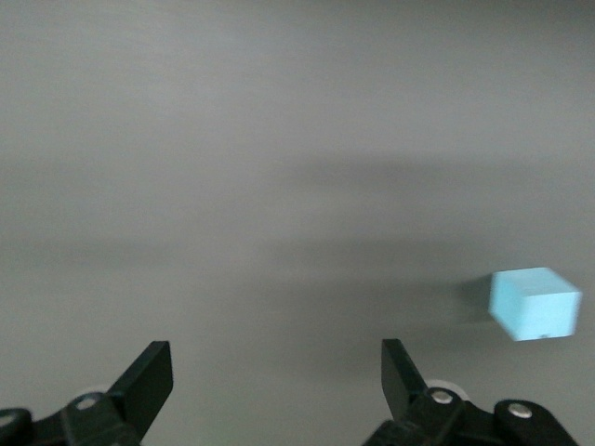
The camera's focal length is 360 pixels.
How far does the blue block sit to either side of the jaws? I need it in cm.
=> Roughly 26.1cm to the right.
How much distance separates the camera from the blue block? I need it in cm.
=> 38.4cm or so.
